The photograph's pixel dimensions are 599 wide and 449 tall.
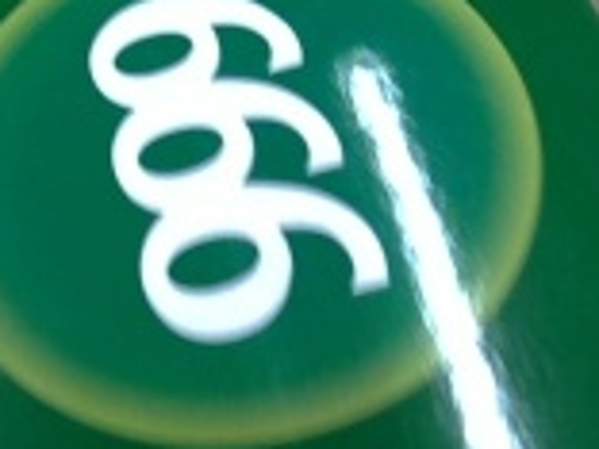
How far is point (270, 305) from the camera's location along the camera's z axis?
66mm

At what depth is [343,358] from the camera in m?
0.064

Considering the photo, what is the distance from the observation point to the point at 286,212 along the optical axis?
7.0 cm

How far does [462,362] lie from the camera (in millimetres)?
64

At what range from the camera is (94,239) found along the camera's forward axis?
0.068 metres

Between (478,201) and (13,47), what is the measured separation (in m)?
0.043

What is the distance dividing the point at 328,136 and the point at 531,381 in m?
0.024

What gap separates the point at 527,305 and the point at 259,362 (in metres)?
0.021

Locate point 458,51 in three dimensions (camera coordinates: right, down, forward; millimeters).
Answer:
(14, -16, 78)

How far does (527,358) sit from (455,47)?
0.029 meters

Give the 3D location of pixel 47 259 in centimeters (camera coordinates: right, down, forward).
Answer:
(-2.1, 0.3, 6.9)

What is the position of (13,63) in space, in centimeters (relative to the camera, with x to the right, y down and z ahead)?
(-2.6, -1.5, 7.3)

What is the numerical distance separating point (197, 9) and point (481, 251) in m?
0.033

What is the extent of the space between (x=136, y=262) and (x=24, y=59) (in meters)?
0.022

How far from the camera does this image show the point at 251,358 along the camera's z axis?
0.200 feet

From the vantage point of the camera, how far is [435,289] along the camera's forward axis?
6.7 centimetres

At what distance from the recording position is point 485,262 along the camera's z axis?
2.69 inches

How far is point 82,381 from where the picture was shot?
63 millimetres
